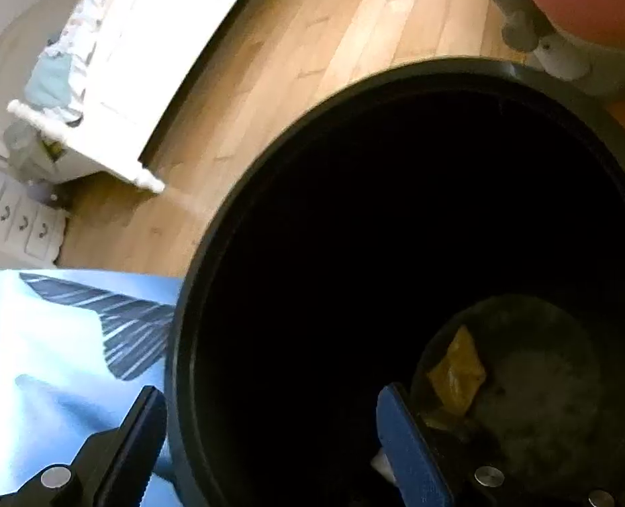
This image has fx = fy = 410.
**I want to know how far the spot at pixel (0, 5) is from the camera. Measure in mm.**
2330 millimeters

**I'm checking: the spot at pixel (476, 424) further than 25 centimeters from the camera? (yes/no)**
yes

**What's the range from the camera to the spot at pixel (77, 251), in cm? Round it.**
212 centimeters

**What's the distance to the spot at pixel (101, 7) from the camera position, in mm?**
1248 millimeters

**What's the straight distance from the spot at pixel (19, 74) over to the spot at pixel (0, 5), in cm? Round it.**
76 centimeters

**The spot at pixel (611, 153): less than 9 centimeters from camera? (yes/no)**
no

